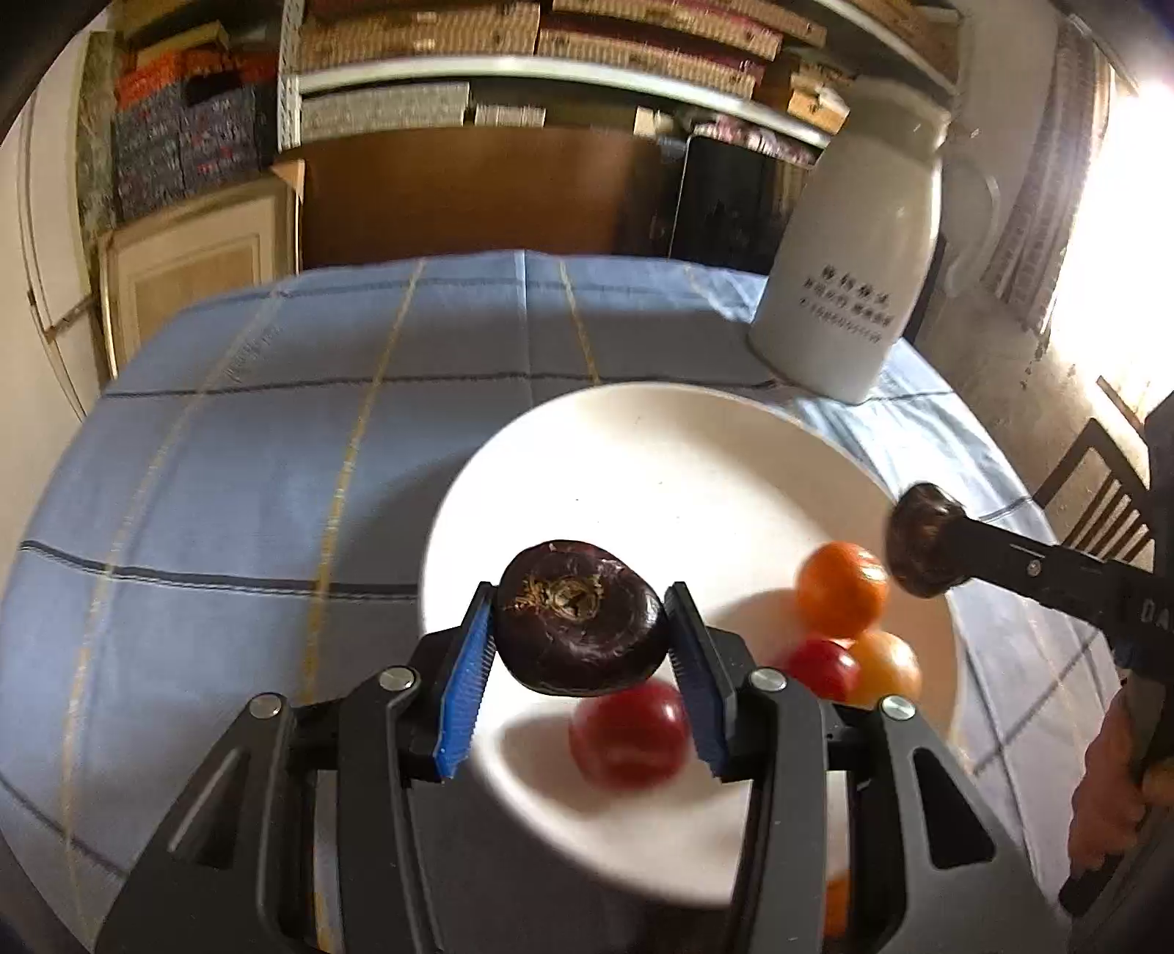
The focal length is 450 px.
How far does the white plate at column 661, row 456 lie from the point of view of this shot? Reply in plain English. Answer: Close to 25.5 centimetres.
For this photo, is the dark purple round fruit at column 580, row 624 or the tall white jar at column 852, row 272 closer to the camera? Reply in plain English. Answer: The dark purple round fruit is in front.
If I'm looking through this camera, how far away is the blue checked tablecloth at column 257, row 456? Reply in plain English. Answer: The camera is 22.6 centimetres from the blue checked tablecloth at column 257, row 456.
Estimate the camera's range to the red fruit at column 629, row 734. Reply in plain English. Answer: Roughly 11.6 centimetres from the viewpoint.
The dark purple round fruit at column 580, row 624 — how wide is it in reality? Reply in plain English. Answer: 4.3 centimetres
